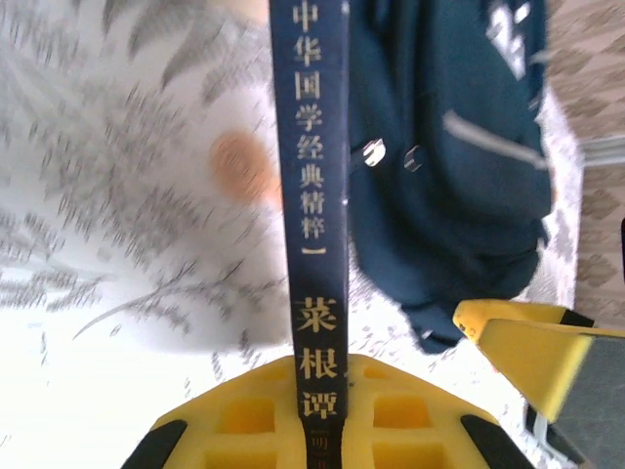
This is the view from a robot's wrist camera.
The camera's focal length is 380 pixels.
The bag at x=439, y=147 lies at a distance from point x=229, y=362 of about 7 inches.
Point x=609, y=26 lies at a distance from point x=328, y=288 of about 28 inches.
Point x=5, y=336 lies at a distance from point x=537, y=33 of about 22 inches.
Point x=397, y=362 lies at a distance from point x=143, y=235 of about 9 inches.
